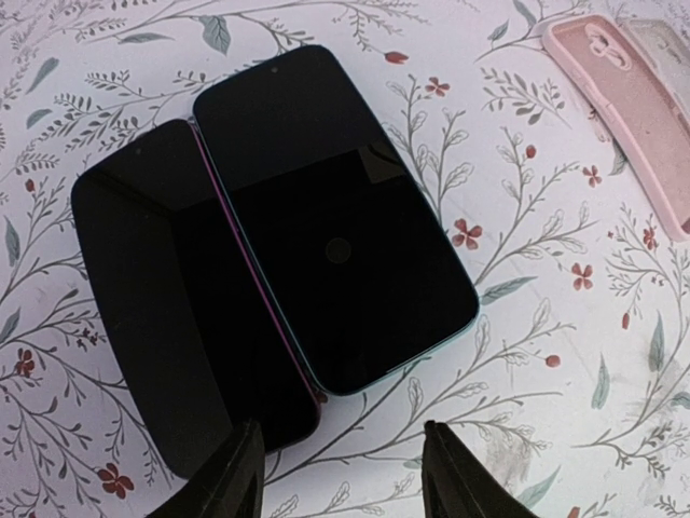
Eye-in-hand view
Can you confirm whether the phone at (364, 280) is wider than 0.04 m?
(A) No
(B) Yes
B
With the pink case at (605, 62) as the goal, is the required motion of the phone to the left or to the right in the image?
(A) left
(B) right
B
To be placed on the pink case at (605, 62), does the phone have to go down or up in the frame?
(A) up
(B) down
A
